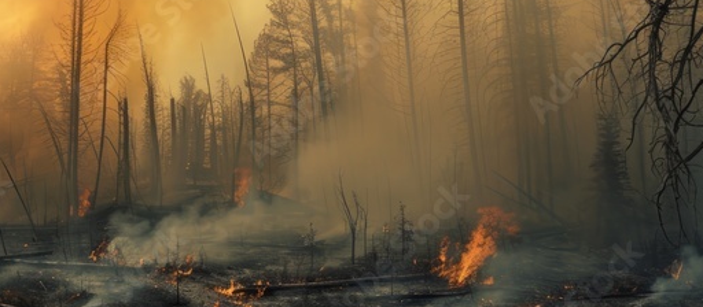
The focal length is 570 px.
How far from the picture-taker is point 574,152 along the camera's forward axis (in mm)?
42404

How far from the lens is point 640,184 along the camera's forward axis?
41.9 meters

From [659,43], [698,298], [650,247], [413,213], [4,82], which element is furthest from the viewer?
[4,82]

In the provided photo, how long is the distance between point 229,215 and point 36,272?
16754mm

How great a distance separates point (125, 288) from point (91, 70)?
2151cm

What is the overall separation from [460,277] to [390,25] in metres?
21.0

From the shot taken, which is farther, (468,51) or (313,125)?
(313,125)

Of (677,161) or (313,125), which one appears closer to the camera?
(677,161)

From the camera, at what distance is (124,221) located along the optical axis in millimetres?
28452

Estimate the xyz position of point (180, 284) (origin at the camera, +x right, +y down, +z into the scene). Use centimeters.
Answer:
(-539, 413, 1733)

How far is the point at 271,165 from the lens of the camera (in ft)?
145

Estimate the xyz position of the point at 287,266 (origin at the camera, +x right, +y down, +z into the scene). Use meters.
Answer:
(-2.47, 4.20, 21.25)

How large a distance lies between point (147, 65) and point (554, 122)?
26.1m

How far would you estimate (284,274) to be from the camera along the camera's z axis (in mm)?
19077

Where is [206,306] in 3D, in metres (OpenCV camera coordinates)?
(-3.81, 4.00, 14.53)

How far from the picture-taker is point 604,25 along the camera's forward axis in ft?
133

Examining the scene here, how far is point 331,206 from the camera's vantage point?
120ft

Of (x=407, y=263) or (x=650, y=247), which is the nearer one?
(x=407, y=263)

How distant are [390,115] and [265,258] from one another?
75.1 feet

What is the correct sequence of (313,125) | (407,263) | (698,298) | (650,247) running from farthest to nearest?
1. (313,125)
2. (650,247)
3. (407,263)
4. (698,298)

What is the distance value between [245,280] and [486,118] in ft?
86.2

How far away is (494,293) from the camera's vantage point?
18207 millimetres

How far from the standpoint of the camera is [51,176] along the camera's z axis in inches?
1663
